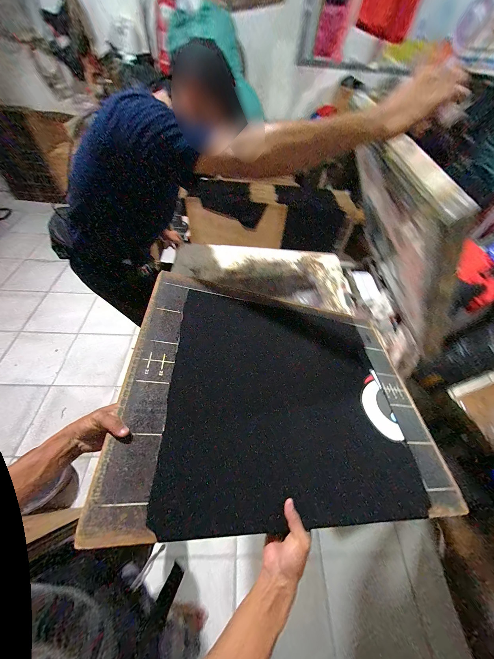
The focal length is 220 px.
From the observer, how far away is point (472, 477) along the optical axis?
1.182m

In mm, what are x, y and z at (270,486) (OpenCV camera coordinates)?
(45, 291, 412)

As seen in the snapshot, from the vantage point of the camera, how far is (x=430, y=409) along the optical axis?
99.6 cm

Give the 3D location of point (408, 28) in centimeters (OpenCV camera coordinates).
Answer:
(115.9, -216.0, 158.9)

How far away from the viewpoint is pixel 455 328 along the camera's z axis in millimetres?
1334

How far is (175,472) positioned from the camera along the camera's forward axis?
389 millimetres

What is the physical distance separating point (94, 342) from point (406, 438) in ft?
6.430

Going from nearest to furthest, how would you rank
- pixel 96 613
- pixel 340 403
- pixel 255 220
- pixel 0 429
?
pixel 96 613
pixel 340 403
pixel 0 429
pixel 255 220

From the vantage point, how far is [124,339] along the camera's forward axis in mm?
1699

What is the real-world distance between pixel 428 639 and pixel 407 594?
122 millimetres

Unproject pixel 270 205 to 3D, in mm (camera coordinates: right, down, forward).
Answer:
(204, -1062, 1890)

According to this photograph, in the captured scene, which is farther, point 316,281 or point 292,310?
point 316,281

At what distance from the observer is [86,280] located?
968 mm

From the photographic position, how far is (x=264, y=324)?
613 millimetres

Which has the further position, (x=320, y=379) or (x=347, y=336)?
(x=347, y=336)

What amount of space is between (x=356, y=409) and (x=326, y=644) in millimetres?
1063

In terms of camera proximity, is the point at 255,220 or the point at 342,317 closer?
the point at 342,317

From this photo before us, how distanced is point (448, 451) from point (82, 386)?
205.5cm

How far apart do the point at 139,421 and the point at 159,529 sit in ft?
0.553

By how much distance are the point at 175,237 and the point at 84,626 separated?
1.388m

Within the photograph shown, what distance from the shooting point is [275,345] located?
580mm

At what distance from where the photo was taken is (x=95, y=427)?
1.266 feet

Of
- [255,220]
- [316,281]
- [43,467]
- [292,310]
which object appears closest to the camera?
[43,467]
